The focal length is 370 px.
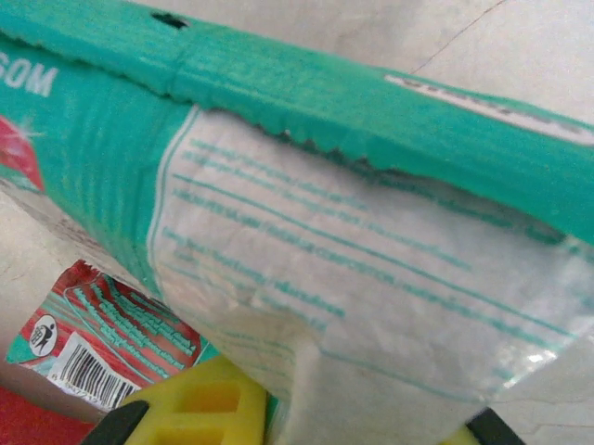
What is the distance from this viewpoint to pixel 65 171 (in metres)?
0.061

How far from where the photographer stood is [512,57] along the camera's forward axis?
8.3cm

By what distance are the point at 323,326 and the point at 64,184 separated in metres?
0.050

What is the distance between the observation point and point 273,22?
9.8 cm

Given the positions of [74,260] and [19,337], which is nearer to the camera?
[19,337]

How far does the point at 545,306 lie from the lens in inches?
1.82

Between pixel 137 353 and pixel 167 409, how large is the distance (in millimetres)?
66

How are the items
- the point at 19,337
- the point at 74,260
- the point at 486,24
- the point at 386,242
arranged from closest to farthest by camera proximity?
the point at 386,242, the point at 486,24, the point at 19,337, the point at 74,260

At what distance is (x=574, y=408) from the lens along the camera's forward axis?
9.8 cm

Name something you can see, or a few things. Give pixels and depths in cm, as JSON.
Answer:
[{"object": "crinkled teal-and-white packet", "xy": [371, 231], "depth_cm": 5.1}]

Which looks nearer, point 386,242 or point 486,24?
point 386,242

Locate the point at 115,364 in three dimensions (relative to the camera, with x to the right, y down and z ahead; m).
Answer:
(-0.058, 0.046, 0.118)

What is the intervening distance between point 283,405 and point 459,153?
48mm

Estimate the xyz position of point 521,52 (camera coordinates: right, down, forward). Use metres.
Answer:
(0.052, -0.039, 0.083)

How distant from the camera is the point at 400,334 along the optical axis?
49 millimetres

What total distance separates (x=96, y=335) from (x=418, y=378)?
0.360ft

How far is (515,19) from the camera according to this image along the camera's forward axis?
81mm

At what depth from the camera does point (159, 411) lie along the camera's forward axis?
0.060 m
